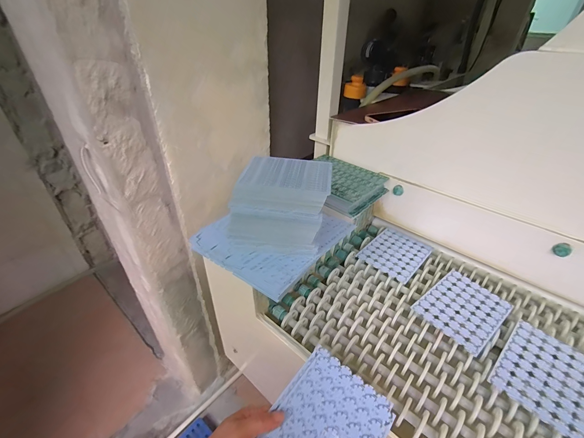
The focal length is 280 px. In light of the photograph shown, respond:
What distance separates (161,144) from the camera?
0.631 metres

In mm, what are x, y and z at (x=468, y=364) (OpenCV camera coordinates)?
(277, 228, 438)

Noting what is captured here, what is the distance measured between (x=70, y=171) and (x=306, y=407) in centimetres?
176.8

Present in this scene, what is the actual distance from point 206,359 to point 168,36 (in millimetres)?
1112

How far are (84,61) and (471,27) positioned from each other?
1949 millimetres

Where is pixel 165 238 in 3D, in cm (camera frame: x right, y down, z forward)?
(-34.0, 5.2, 74.8)

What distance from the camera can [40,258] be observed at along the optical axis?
159.4 cm

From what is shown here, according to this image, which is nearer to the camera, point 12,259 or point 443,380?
point 443,380

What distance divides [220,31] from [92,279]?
1.763m

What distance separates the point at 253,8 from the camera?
0.663 m

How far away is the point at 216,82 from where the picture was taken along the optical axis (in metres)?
0.655

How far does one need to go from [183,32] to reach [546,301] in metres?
0.888

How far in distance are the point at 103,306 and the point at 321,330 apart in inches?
64.44

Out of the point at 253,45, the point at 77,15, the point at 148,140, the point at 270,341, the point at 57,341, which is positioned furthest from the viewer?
the point at 57,341

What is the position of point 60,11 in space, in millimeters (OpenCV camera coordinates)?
(-363, -325, 437)

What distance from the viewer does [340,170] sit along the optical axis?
0.673 m

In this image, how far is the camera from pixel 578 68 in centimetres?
40.6

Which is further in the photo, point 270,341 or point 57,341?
point 57,341

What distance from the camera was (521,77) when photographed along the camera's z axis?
1.461 ft

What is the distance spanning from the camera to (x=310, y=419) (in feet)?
1.108

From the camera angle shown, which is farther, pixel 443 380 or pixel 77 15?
pixel 77 15

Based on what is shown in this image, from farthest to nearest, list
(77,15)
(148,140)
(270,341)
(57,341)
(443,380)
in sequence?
1. (57,341)
2. (270,341)
3. (148,140)
4. (77,15)
5. (443,380)

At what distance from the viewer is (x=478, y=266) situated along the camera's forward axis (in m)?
0.616
